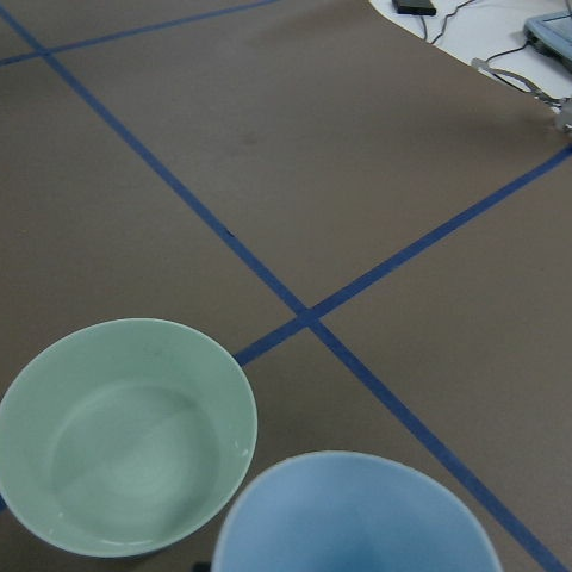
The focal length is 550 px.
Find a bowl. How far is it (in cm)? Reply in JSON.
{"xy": [124, 431], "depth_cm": 29.6}
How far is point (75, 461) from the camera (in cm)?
28.2
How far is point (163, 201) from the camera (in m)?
0.428
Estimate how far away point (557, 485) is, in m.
0.314
